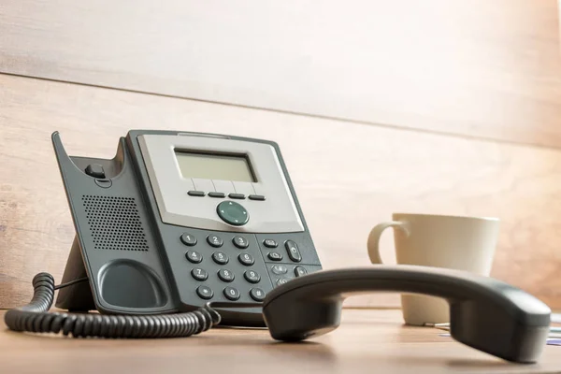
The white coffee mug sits 98.6 centimetres from the camera.
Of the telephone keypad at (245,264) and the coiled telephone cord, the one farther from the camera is the telephone keypad.
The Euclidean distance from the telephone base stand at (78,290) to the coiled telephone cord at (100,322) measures 19.3 centimetres.
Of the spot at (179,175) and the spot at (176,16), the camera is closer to the spot at (179,175).
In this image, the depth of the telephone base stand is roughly 92.4 centimetres.
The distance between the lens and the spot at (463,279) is 74.2 centimetres.
